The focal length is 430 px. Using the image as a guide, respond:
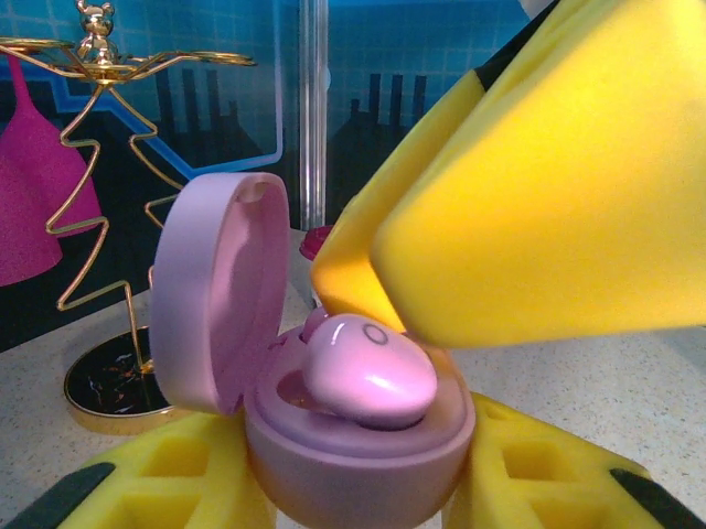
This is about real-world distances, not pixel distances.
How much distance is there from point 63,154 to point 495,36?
59.5 cm

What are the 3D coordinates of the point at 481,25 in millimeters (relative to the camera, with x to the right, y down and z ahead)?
(195, -362, 646)

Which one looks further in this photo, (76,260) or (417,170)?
(76,260)

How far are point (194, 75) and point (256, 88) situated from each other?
0.12 meters

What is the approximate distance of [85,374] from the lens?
40.9cm

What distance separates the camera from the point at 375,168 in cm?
81.6

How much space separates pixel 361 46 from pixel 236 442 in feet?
2.62

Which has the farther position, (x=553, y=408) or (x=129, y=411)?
(x=553, y=408)

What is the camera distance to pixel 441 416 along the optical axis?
0.07 meters

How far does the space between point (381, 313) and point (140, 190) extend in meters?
0.59

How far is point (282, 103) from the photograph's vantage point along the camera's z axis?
772 millimetres

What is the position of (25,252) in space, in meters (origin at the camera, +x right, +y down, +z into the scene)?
(-0.248, -0.008, 0.322)

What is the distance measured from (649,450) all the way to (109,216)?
640 mm

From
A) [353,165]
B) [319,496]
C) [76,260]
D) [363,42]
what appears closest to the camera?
[319,496]

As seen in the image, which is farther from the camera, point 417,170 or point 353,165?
point 353,165

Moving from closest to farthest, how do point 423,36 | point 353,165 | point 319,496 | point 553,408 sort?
point 319,496, point 553,408, point 423,36, point 353,165

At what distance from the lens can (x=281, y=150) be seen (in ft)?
2.64

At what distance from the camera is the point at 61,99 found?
47.1 cm

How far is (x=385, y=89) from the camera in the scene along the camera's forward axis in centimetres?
75.4

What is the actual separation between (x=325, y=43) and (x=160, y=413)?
2.219ft

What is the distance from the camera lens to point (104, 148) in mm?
522

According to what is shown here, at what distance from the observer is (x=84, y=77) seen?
31.7 centimetres

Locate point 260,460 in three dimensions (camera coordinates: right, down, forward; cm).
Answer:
(-1.4, 2.9, 6.3)
